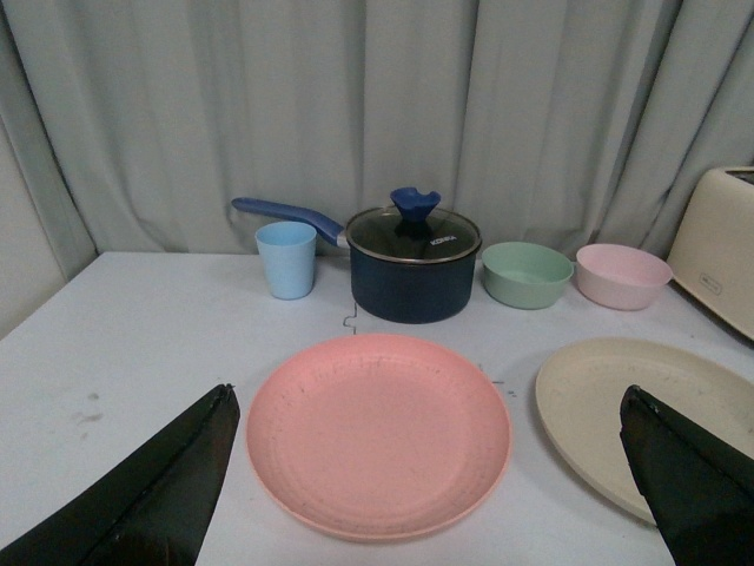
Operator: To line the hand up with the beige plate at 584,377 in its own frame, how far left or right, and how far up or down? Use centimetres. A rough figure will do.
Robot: The gripper should go 20 cm right and 25 cm down.
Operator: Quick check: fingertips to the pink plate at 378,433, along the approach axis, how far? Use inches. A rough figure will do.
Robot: 9 in forward.
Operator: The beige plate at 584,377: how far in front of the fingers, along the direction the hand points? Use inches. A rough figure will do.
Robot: About 11 in.
